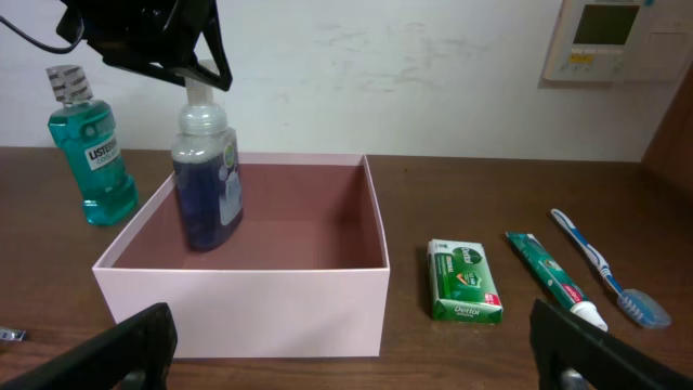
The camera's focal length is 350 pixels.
Input: If the toothbrush located at x=639, y=304 and the green packet located at x=462, y=288 were packed in a box in reverse order from how the photo shows them, which side would the green packet located at x=462, y=288 be on, left or right?
a: right
b: left
Output: a
Input: If a tool must reach the toothbrush located at x=639, y=304 from the side facing the green packet located at x=462, y=288, is that left or right, from the camera's view?
a: left
b: right
Output: a
